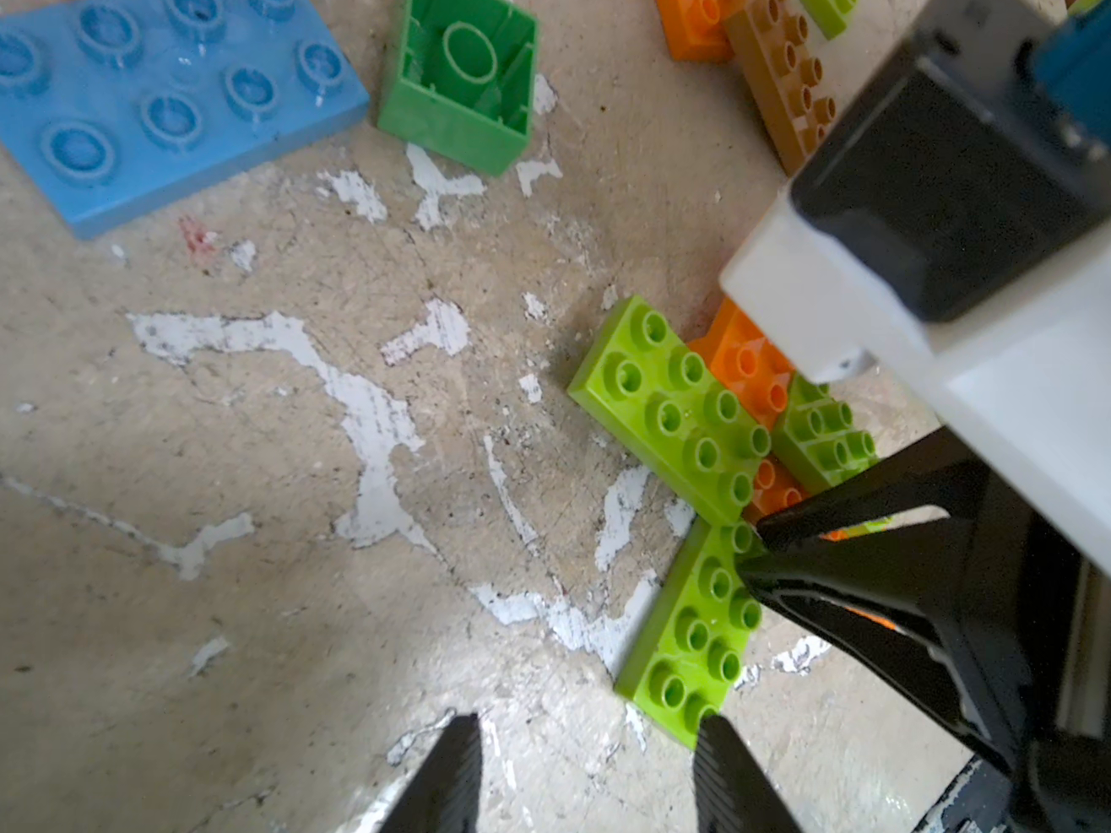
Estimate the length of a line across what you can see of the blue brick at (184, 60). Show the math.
Actual size ≈ 6.3 cm
Opposite edges: (0, 140), (312, 6)
Apparent size = √((312 - 0)² + (140 - 6)²) = 340 px
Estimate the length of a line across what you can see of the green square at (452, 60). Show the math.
Actual size ≈ 3.5 cm
Opposite edges: (390, 47), (534, 79)
Apparent size = √((534 - 390)² + (79 - 47)²) = 148 px
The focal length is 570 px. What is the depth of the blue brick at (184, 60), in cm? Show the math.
Distance = focal length × actual size / apparent size = 570 × 6.3 / 340 = 10.6 cm
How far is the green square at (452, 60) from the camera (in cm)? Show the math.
Distance = focal length × actual size / apparent size = 570 × 3.5 / 148 = 13.5 cm
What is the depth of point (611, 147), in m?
0.180
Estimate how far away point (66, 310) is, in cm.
10.4
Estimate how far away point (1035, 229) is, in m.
0.069
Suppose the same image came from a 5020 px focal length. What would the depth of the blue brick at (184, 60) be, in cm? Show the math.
Distance = focal length × actual size / apparent size = 5020 × 6.3 / 340 = 93.0 cm
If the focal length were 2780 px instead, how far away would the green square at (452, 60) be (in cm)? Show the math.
Distance = focal length × actual size / apparent size = 2780 × 3.5 / 148 = 65.7 cm
